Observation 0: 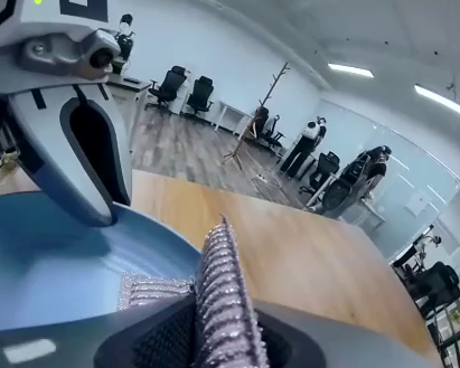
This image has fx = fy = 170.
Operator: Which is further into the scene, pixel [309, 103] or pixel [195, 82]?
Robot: pixel [309, 103]
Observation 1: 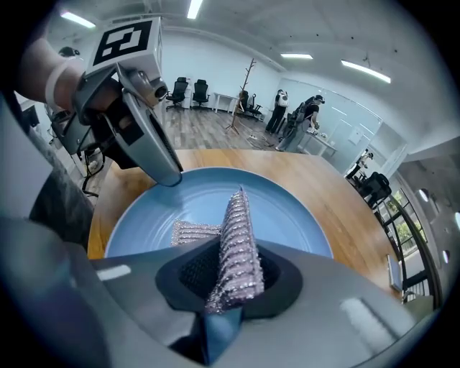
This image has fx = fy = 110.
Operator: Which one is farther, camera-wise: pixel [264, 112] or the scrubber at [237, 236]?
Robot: pixel [264, 112]
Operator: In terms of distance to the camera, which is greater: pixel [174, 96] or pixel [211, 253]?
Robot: pixel [174, 96]
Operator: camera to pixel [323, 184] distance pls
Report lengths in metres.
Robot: 0.31 metres
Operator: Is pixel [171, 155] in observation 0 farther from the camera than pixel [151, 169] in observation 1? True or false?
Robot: true
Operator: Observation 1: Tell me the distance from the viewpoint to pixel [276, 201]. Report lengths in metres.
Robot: 0.17 metres
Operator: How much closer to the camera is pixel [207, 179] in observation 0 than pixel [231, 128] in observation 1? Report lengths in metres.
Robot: 0.76 metres
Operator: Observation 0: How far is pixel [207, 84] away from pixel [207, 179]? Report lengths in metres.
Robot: 3.13 metres
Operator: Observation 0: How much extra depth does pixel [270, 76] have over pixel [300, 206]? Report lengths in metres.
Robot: 1.50 metres
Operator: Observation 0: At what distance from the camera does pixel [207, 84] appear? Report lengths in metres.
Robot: 4.01 metres
